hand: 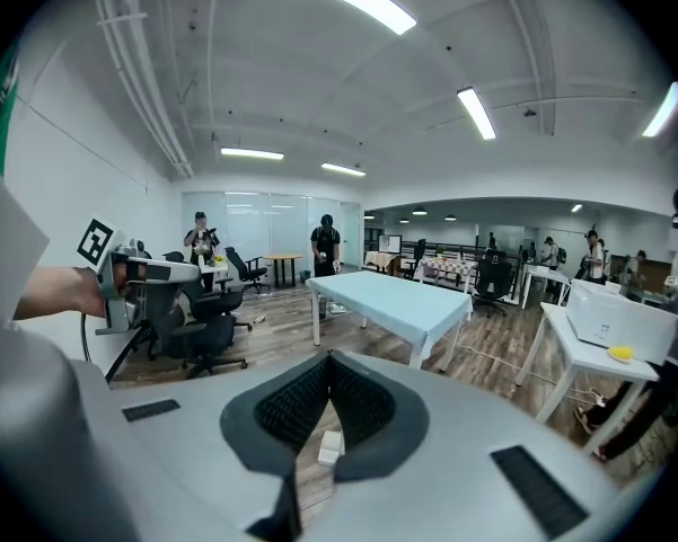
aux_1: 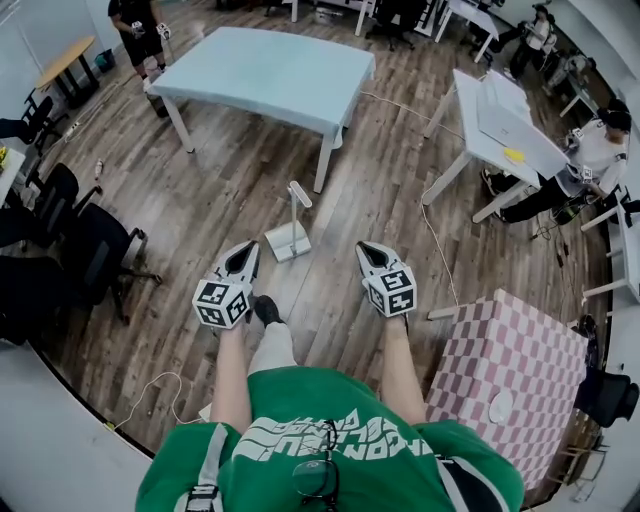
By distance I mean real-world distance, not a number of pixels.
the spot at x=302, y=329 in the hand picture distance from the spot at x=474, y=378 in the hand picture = 1.91 meters
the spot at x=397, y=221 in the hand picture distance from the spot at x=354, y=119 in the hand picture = 4.33 meters
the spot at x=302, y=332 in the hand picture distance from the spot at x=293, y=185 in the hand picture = 3.83 meters
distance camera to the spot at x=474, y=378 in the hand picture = 1.16 meters
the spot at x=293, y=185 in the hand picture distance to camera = 4.18 meters
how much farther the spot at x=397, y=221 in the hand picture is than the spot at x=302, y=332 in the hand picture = 4.48 meters
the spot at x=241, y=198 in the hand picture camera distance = 3.55 meters
